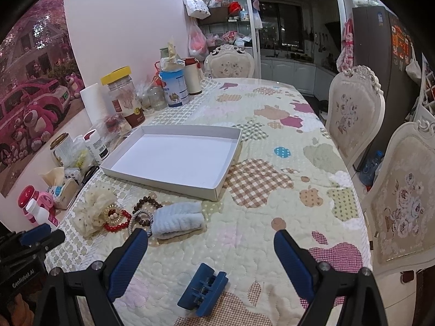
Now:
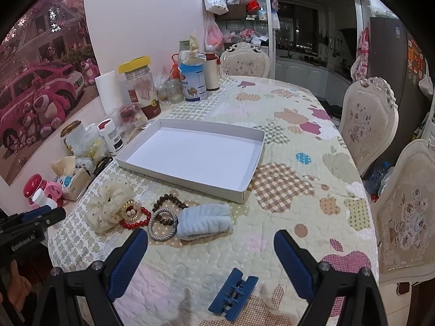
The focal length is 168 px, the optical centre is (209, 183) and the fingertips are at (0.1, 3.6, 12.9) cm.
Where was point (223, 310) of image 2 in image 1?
[194, 305]
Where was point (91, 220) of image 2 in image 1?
[78, 225]
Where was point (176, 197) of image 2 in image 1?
[154, 199]
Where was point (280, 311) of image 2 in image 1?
[258, 309]
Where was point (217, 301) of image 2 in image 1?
[185, 296]
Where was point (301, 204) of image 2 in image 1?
[279, 197]
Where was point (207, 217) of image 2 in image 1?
[178, 215]
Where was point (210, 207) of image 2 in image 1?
[181, 206]
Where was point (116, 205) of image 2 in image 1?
[98, 209]
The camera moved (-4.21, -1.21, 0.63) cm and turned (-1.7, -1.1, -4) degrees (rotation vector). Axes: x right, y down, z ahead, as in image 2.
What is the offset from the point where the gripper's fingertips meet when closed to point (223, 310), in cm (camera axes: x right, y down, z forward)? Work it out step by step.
Same point in image 1: (194, 305)
Lens distortion: too large to triangulate
Depth by eye ≈ 15.9 cm
Right of the camera ≈ 1.7 cm
Down from the camera ≈ 15.2 cm
From the fingertips = (right, down, depth) - fingertips = (1.7, 15.2, 15.9) - (0.1, 3.6, 12.9) = (1.6, 11.6, 3.0) cm
Between the fingers? no
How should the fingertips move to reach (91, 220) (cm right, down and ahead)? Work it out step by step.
Same point in image 1: (78, 225)
Lens distortion: too large to triangulate
Depth by eye ≈ 26.2 cm
Right of the camera ≈ -22.8 cm
Down from the camera ≈ 7.1 cm
From the fingertips = (right, down, depth) - fingertips = (-22.8, 7.1, 26.2) - (0.1, 3.6, 12.9) = (-22.9, 3.5, 13.3) cm
Between the fingers? no
